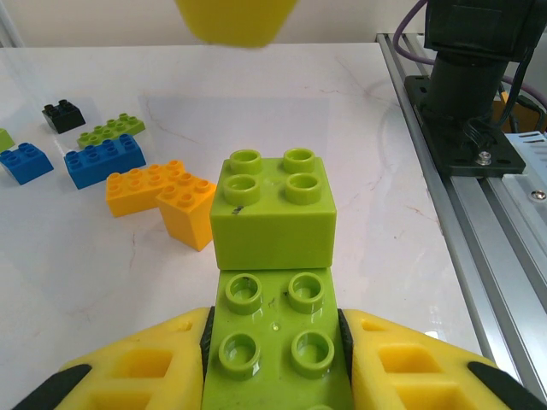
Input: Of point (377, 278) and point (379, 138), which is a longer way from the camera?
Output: point (379, 138)
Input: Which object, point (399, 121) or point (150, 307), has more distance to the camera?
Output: point (399, 121)
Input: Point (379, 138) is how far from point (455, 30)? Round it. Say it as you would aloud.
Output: eleven centimetres
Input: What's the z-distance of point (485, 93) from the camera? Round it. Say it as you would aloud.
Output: thirty-one centimetres
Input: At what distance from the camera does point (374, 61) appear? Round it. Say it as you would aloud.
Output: forty-nine centimetres
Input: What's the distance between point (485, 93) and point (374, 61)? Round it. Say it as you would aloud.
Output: twenty-two centimetres
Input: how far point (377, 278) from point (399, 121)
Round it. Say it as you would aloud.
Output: twenty-one centimetres
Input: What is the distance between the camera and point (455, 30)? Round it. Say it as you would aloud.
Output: twenty-eight centimetres
